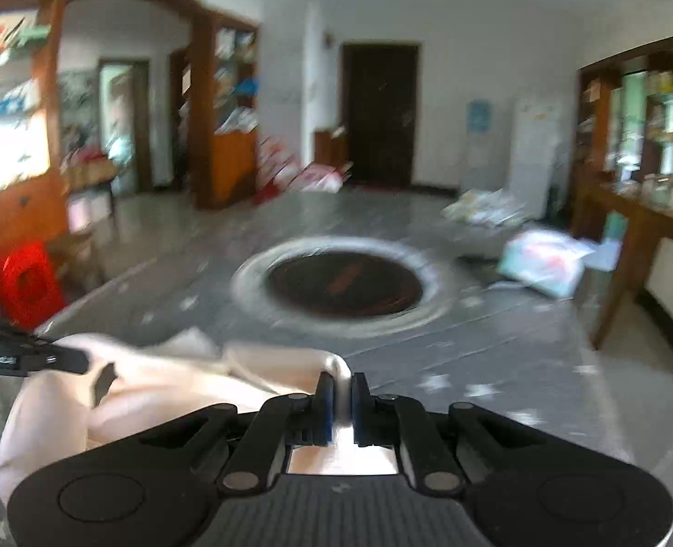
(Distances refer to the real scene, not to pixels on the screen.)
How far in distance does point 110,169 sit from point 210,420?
4.296 m

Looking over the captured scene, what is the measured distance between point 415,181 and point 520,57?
7.344ft

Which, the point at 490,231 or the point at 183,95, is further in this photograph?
the point at 183,95

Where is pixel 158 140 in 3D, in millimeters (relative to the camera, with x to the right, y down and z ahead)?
(-2478, -1903, 4057)

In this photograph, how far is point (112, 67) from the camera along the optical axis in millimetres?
3143

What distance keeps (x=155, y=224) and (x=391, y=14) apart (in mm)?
3805

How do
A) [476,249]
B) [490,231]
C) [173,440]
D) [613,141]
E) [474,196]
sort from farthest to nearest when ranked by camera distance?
[613,141]
[474,196]
[490,231]
[476,249]
[173,440]

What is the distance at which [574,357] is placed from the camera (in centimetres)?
32.5

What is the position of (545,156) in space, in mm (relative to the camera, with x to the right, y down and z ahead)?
(2354, -1378, 3202)

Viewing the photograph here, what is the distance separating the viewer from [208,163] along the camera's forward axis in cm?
313.2

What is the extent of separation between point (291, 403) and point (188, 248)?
0.579m

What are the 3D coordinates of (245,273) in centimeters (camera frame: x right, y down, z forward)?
(-13.8, -0.1, 50.5)

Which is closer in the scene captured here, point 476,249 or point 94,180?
point 476,249

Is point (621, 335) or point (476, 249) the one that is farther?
point (621, 335)

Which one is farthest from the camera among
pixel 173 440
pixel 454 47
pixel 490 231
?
pixel 454 47

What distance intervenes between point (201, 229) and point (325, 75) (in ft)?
8.248

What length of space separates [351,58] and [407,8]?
1.049m

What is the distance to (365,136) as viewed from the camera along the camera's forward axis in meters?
4.314

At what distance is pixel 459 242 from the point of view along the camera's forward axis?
2.169 ft

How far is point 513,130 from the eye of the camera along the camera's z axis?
323.5cm

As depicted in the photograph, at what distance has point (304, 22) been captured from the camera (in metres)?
3.047

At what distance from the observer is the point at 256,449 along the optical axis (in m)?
0.064

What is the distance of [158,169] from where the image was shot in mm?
4228
